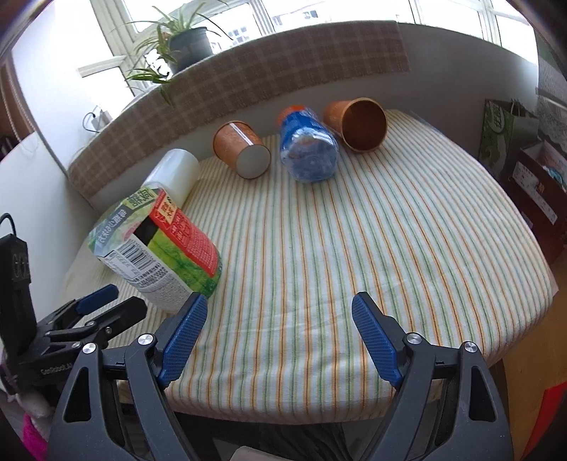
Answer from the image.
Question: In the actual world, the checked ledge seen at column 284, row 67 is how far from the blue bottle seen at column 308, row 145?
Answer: approx. 25 cm

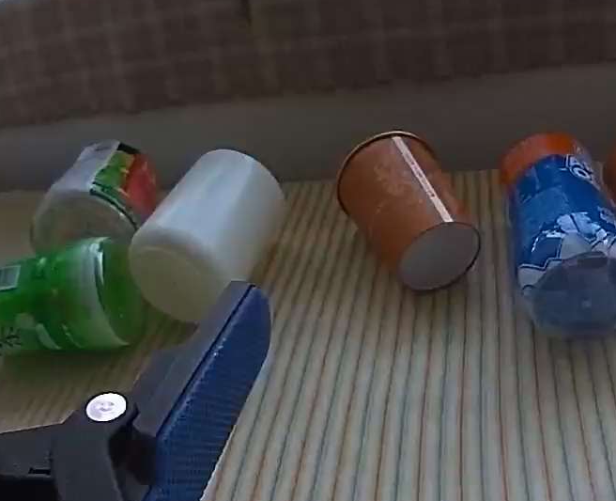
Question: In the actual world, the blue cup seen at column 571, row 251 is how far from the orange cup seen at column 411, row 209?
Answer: approx. 10 cm

